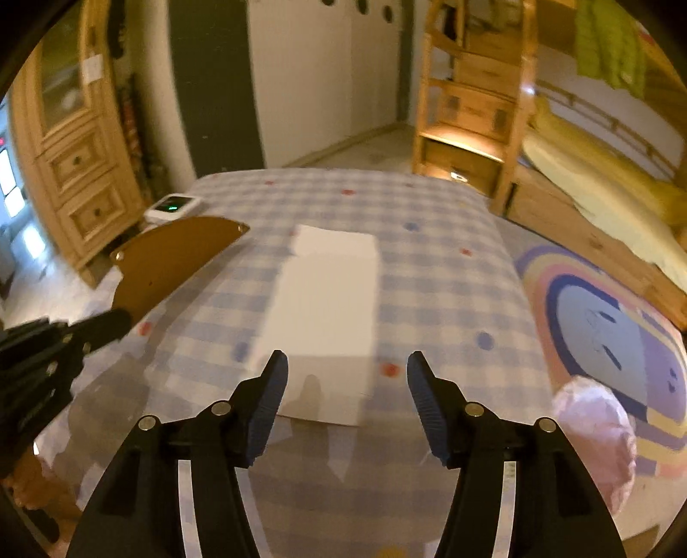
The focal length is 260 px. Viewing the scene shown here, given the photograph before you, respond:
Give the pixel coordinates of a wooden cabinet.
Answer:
(73, 150)

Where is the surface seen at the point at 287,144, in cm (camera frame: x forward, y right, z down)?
(120.7, -31.3, -77.6)

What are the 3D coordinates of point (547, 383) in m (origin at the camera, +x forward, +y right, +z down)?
(0.144, 0.146, 0.066)

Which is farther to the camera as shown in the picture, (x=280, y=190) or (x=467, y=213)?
(x=280, y=190)

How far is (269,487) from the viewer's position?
0.342 ft

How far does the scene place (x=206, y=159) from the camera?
875 mm

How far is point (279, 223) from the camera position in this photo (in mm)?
258

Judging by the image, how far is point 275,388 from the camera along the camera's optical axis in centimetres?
9.9

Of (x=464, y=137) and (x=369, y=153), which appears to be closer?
(x=464, y=137)

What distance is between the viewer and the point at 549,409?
0.129 meters

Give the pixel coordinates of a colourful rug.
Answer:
[601, 326]

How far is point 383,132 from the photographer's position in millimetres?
1924

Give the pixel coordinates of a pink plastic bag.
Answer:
(597,434)

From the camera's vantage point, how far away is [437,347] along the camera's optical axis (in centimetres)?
16.1

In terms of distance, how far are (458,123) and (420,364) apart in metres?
1.539

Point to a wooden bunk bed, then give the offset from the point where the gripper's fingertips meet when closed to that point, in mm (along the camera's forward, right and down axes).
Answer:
(547,209), offset (740, 875, -401)

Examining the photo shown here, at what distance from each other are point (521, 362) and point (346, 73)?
178.6cm

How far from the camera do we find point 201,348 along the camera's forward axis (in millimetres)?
160

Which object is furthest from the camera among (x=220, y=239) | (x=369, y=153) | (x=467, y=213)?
(x=369, y=153)

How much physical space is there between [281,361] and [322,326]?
2.53 inches

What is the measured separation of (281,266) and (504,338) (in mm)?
182
